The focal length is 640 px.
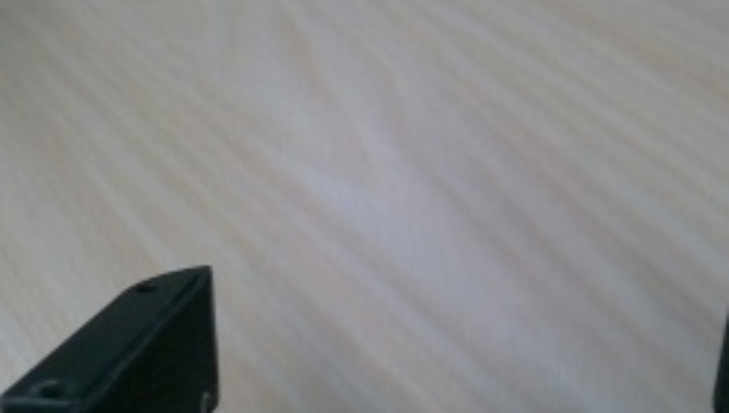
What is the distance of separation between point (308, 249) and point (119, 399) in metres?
0.09

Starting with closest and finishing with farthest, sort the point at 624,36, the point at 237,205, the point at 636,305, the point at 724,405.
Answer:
the point at 724,405 → the point at 636,305 → the point at 237,205 → the point at 624,36

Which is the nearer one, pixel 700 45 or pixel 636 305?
pixel 636 305

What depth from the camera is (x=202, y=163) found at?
16.9 centimetres

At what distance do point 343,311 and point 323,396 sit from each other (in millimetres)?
20

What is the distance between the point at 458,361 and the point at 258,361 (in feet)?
0.14

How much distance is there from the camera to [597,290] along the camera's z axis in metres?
0.14

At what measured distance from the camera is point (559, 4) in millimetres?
193

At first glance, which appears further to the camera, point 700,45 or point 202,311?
point 700,45

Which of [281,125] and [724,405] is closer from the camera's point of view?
[724,405]

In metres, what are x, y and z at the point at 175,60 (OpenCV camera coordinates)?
(-0.054, -0.042, 0.191)

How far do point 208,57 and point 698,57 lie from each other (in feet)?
0.46

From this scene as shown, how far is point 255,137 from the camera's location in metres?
0.17

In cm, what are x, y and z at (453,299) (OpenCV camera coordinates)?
(2.0, 2.1, 14.2)

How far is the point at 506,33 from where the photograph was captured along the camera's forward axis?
7.38 inches

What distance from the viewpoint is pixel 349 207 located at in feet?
0.52

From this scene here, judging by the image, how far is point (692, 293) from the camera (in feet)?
0.45

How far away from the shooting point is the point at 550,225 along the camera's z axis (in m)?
0.15

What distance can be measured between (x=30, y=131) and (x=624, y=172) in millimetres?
157

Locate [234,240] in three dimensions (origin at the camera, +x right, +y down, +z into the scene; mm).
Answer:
(-31, 8, 155)

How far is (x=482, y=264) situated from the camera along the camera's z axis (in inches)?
5.77

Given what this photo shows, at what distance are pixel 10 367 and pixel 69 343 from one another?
83mm

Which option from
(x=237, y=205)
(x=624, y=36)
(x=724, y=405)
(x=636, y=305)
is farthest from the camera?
(x=624, y=36)
